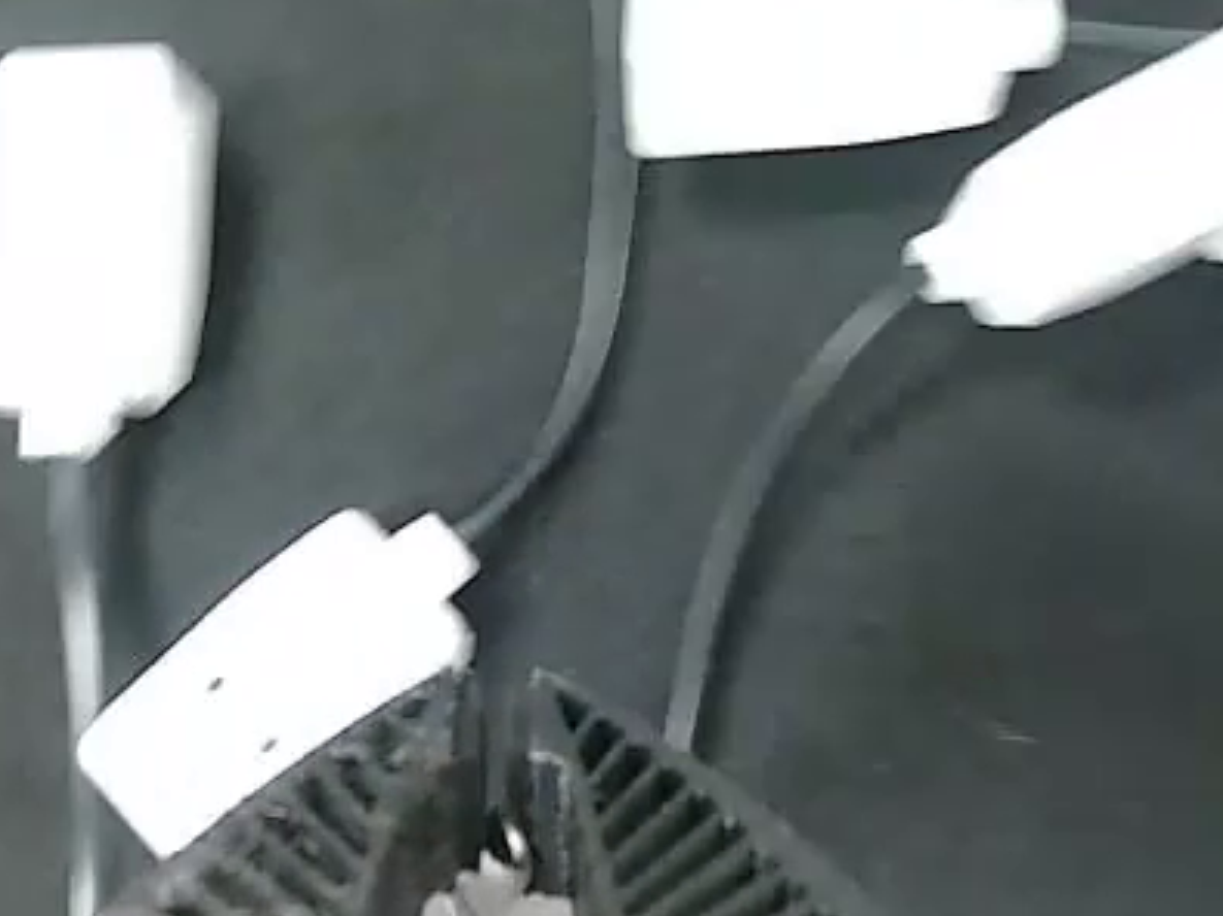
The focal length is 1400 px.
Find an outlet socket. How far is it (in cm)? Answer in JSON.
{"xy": [277, 682], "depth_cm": 19.7}
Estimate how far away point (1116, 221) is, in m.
0.187
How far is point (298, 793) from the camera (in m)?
0.112
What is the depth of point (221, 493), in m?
0.223
